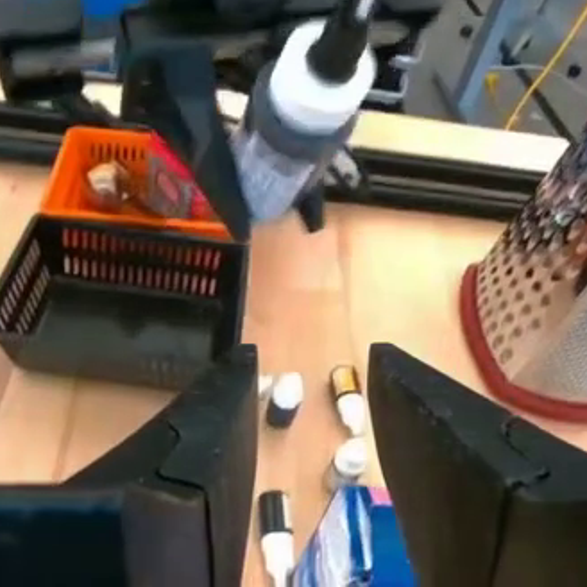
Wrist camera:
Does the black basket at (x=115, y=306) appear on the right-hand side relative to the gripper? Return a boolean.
False
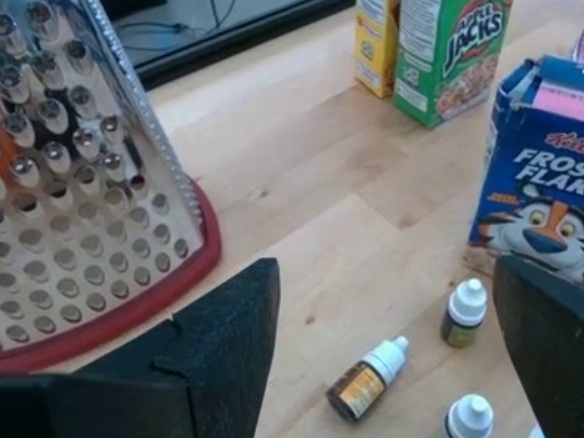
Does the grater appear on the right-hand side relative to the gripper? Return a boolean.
False
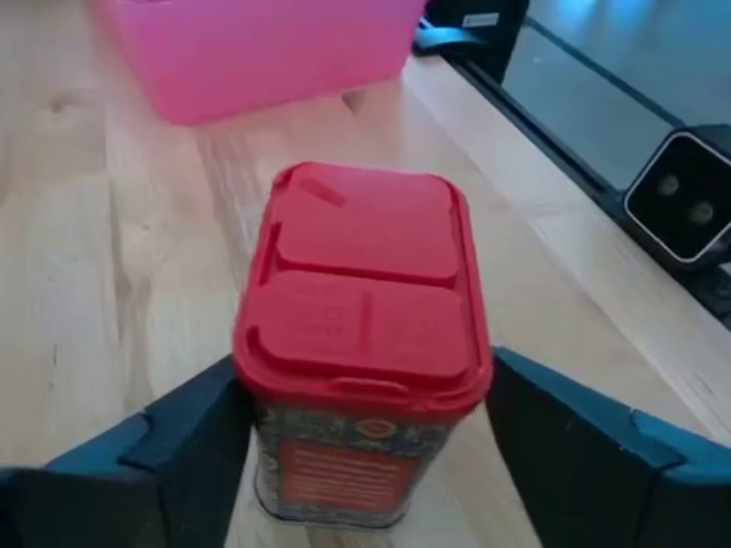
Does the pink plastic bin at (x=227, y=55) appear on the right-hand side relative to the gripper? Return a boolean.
False
